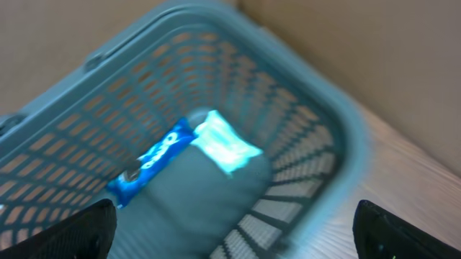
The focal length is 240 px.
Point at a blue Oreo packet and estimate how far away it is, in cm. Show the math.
Location: (163, 151)
Edge pixels: (116, 195), (188, 125)
Size in pixels = √((188 − 116)² + (195 − 125)²) = 100 px
Actual size ≈ 18.6 cm
Distance = focal length × actual size / size in pixels = 240 × 18.6 / 100 = 44.6 cm
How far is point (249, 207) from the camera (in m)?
0.45
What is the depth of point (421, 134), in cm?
52.1
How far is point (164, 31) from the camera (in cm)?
31.3
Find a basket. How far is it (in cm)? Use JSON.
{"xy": [192, 61], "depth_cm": 38.8}
